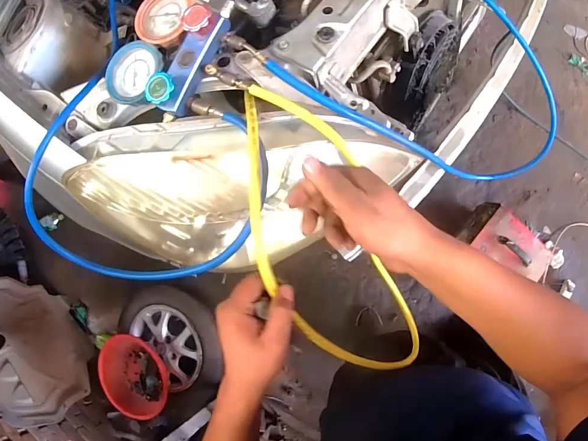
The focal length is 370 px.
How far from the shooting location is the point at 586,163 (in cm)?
133.7

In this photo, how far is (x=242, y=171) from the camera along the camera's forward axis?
0.414 metres

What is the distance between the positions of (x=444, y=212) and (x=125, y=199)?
129.6cm

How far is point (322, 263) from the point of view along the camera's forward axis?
1.408 meters

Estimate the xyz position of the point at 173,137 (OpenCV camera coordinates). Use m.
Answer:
(-0.146, -0.096, 0.410)

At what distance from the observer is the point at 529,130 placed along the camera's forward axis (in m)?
1.397

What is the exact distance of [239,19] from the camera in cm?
55.7

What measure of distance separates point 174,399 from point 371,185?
1543 millimetres

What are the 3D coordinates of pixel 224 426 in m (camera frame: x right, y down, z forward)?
(-0.090, 0.237, 0.375)

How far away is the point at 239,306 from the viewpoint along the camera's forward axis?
1.239 feet

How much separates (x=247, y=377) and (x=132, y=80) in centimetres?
37.5

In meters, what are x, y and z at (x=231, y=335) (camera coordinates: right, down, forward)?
(-0.069, 0.121, 0.374)

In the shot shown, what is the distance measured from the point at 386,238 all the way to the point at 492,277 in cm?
10.3

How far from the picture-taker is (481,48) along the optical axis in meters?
1.485

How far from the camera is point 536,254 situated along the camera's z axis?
1092 mm

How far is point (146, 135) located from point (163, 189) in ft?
0.233

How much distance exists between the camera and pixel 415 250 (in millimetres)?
304
